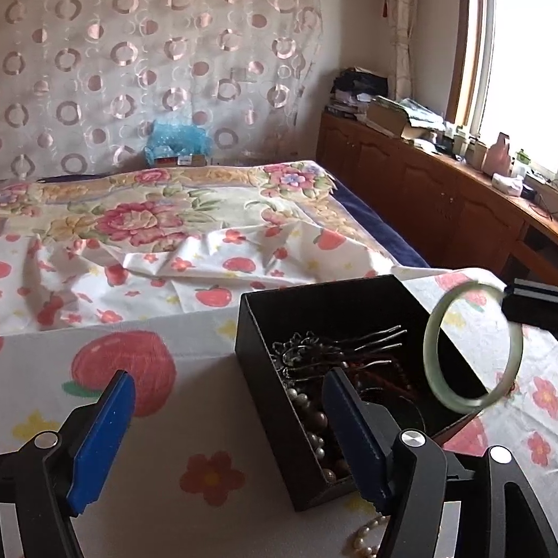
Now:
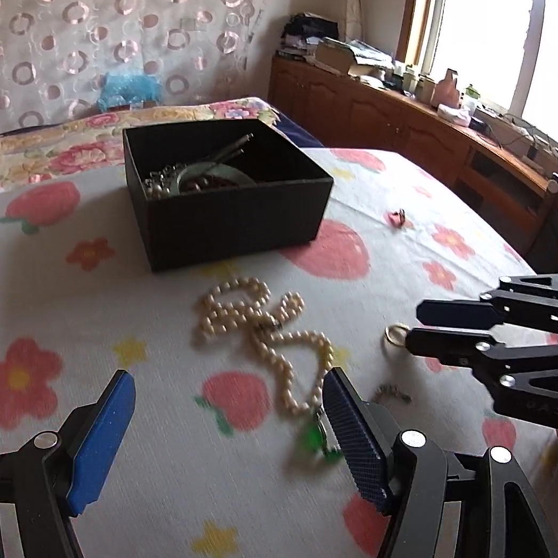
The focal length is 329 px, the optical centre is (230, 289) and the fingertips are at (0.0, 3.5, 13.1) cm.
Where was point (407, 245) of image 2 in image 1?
[516, 419]
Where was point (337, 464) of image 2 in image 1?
out of view
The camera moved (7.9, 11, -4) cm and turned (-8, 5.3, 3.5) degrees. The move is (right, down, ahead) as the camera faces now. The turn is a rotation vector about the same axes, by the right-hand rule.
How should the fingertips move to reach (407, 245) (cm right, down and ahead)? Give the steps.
Same point in image 1: (516, 419)
Lens distortion: too large to triangulate
Depth by eye ≈ 26.2 cm
Right of the camera ≈ 15.9 cm
Down from the camera ≈ -4.0 cm
Offset = (right, down, depth) - fingertips = (15.9, -4.0, 26.2) - (0.0, 3.5, 13.1) = (15.9, -7.5, 13.1) cm
Between the fingers? no
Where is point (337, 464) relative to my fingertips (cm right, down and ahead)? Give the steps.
Same point in image 1: out of view, so can't triangulate
Depth by eye ≈ 13.4 cm
Right of the camera ≈ 5.1 cm
Down from the camera ≈ 8.3 cm
Offset = (right, down, depth) - fingertips = (5.1, 8.3, 13.4) - (0.0, 3.5, 13.1) = (5.1, 4.8, 0.3) cm
Between the fingers? no
